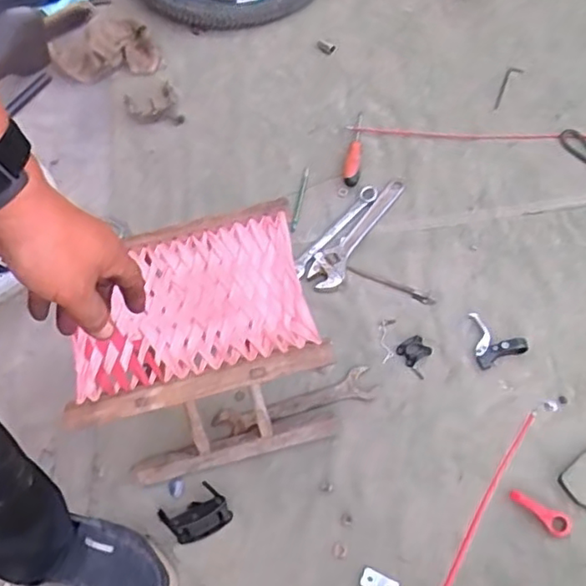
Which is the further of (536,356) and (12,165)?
(536,356)

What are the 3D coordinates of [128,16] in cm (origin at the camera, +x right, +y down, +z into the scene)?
(-37.5, -63.3, 141.8)

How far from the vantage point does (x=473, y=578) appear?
2.842 feet

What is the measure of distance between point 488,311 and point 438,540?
36.7 cm

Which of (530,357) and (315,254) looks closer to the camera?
(530,357)

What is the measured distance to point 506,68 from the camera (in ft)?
3.842

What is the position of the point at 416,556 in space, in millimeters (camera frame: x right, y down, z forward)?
(173, 370, 870)

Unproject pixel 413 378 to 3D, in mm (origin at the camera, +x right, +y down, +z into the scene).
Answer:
(193, 137, 993)

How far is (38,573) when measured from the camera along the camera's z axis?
2.636 feet

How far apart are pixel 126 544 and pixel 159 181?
68.7 centimetres

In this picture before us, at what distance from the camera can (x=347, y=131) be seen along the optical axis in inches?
47.68

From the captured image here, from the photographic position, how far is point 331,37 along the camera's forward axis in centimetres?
130.6

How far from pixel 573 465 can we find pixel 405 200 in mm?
521

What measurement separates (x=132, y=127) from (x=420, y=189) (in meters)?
0.605

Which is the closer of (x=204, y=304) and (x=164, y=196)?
(x=204, y=304)

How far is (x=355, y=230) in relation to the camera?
43.86 inches

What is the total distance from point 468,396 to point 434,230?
30.6 cm

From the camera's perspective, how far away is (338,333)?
1027mm

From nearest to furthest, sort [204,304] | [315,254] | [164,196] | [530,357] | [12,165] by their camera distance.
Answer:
[12,165] < [204,304] < [530,357] < [315,254] < [164,196]

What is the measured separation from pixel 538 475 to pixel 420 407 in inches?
7.62

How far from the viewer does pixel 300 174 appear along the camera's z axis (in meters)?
1.176

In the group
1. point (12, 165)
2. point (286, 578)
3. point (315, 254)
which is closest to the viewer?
point (12, 165)

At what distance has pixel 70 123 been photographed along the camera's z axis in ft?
4.283
